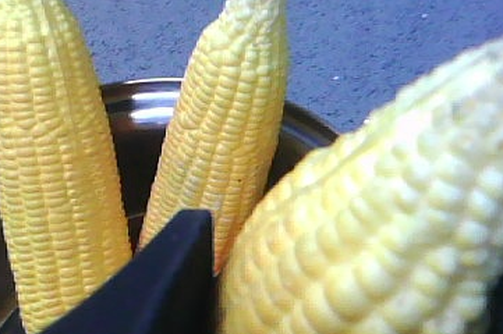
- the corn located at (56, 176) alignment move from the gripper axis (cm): 11.6 left, then 6.1 down
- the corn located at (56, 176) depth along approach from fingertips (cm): 14.8
